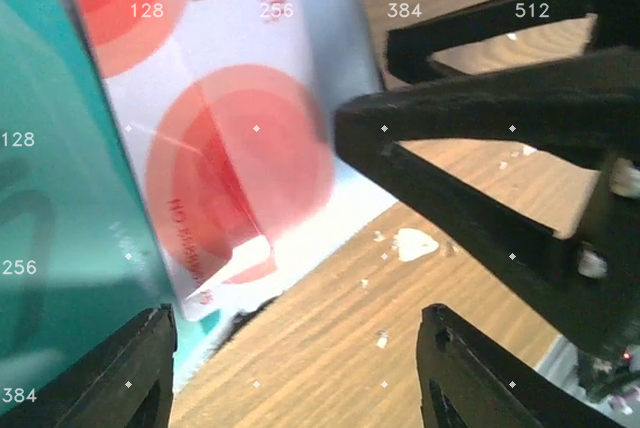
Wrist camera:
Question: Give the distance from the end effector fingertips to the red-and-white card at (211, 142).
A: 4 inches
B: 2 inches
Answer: B

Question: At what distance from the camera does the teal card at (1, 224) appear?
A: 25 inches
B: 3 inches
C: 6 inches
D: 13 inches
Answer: B

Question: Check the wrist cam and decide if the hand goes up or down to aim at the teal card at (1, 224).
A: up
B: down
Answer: A

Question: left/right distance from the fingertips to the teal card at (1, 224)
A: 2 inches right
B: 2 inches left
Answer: B

